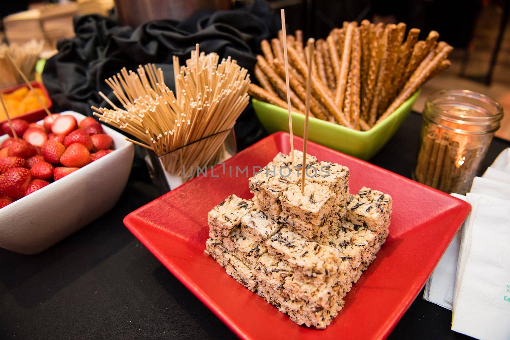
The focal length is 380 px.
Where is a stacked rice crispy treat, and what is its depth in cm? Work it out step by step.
Location: (300, 237)
Opposite edges: (205, 248), (387, 227)
Size in pixels = √((387 − 205)² + (248 − 227)²) = 183 px
Physical size ≈ 16.5 cm
Depth = focal length × physical size / size in pixels = 380 × 16.5 / 183 = 34.3 cm
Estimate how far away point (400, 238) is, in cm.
36.4
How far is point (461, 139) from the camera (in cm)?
40.9
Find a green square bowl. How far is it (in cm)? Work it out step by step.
Location: (334, 130)
Opposite edges: (261, 123), (392, 133)
Size in pixels = √((392 − 261)² + (133 − 123)²) = 131 px
Physical size ≈ 15.9 cm
Depth = focal length × physical size / size in pixels = 380 × 15.9 / 131 = 46.1 cm
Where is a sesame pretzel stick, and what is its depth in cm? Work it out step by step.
Location: (355, 78)
Opposite edges: (355, 127), (356, 28)
Size in pixels = √((356 − 355)² + (127 − 28)²) = 99 px
Physical size ≈ 13.2 cm
Depth = focal length × physical size / size in pixels = 380 × 13.2 / 99 = 50.7 cm
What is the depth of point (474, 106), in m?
0.44
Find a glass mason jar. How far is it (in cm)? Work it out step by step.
Location: (455, 138)
Opposite edges: (437, 188), (473, 91)
Size in pixels = √((473 − 437)² + (188 − 91)²) = 103 px
Physical size ≈ 11.6 cm
Depth = focal length × physical size / size in pixels = 380 × 11.6 / 103 = 42.8 cm
